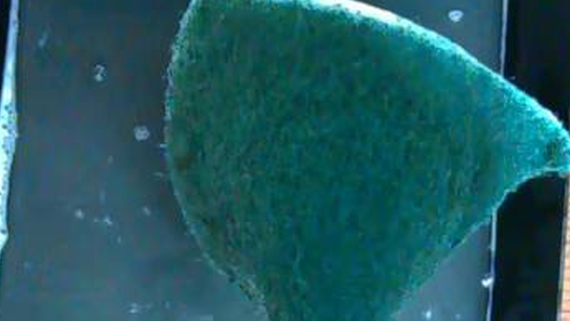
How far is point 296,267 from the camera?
0.073 metres

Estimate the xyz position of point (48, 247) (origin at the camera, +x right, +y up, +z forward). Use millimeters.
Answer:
(-77, -29, 180)

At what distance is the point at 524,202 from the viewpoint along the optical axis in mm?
187

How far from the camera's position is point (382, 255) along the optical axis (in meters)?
0.072

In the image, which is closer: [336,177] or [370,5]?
[336,177]

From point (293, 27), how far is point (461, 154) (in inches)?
1.12

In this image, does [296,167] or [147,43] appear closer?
[296,167]

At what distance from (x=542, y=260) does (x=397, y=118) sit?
13.6 centimetres

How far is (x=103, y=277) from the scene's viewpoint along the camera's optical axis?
18.3 centimetres

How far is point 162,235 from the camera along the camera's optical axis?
0.186m

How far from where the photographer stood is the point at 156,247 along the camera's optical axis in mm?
185

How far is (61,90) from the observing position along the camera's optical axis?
0.600 feet

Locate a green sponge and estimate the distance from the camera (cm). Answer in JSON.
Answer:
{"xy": [336, 158], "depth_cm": 7.1}

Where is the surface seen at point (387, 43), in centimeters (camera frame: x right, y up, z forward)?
(1.3, 1.5, 6.9)

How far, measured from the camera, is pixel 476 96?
7.1 centimetres

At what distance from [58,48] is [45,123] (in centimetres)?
2.5

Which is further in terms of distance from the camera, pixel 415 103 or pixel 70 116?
pixel 70 116

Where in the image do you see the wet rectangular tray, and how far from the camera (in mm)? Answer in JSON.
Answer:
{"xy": [71, 126], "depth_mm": 183}
